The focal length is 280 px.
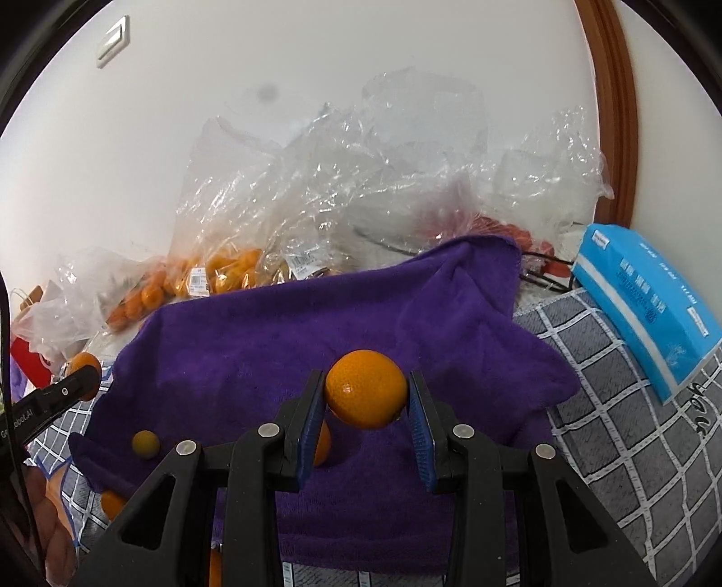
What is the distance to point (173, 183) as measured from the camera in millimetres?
322

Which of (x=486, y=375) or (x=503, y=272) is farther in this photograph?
(x=503, y=272)

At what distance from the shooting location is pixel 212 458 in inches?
2.51

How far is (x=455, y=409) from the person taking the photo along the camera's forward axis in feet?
0.501

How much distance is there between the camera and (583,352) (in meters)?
0.157

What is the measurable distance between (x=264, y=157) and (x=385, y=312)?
23.4cm

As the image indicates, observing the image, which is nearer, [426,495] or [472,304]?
[426,495]

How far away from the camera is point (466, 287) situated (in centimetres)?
19.0

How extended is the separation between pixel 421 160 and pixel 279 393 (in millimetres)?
204

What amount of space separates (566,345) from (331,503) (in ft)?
0.630

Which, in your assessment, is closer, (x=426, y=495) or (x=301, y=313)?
(x=426, y=495)

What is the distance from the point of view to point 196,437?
0.163 m

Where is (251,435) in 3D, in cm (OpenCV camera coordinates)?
(-3.3, 3.7, 7.0)

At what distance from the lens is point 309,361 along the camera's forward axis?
0.209 m

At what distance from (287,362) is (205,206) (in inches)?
9.33

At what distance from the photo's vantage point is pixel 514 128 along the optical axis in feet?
0.947

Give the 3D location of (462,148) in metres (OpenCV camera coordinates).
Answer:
(0.073, -0.119, 0.175)
